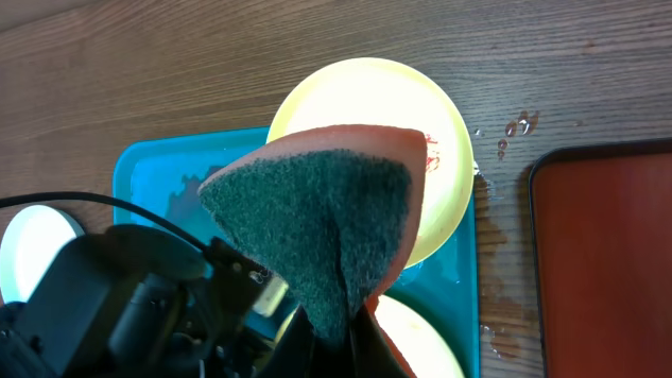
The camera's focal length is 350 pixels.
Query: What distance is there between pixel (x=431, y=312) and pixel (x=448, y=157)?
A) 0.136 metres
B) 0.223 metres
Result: A)
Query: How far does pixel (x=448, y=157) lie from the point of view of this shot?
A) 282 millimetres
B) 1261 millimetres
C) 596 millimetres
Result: A)
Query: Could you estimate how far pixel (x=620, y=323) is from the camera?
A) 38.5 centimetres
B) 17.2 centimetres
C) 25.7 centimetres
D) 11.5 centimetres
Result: C)
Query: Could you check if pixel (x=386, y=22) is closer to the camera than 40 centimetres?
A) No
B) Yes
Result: B)
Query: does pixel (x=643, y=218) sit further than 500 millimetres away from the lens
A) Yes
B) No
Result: B)
